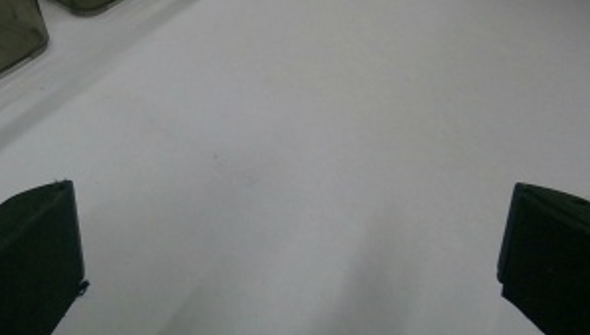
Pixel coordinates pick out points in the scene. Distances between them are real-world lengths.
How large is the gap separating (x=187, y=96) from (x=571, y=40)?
22.3 centimetres

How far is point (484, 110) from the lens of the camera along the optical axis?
20.7 centimetres

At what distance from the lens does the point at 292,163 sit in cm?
16.7

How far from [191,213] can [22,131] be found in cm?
7.4

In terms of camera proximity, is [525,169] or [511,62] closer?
[525,169]

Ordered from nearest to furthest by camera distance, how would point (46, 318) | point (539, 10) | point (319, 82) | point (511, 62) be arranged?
point (46, 318)
point (319, 82)
point (511, 62)
point (539, 10)

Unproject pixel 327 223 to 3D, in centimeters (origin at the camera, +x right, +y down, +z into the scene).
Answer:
(1.1, 1.9, 15.2)

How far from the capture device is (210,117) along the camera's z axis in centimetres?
17.4

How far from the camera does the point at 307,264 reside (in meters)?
0.141

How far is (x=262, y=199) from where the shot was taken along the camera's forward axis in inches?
6.04

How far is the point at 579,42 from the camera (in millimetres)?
260

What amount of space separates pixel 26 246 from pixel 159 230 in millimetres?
76

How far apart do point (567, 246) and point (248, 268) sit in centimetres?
8.7

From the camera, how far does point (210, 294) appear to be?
12.8 centimetres

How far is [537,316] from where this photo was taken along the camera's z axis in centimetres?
8.1

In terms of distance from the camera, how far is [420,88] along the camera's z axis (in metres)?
0.210

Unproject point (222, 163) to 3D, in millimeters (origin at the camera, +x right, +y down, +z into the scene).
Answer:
(-28, -1, 161)

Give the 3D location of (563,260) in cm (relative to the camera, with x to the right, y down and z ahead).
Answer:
(4.4, 1.5, 7.5)

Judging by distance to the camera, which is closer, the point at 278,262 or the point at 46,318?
the point at 46,318

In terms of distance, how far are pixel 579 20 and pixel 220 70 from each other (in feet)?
0.742

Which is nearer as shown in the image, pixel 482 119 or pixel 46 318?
pixel 46 318

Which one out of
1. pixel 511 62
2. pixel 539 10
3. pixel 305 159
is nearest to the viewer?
pixel 305 159

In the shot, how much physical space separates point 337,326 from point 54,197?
0.298ft
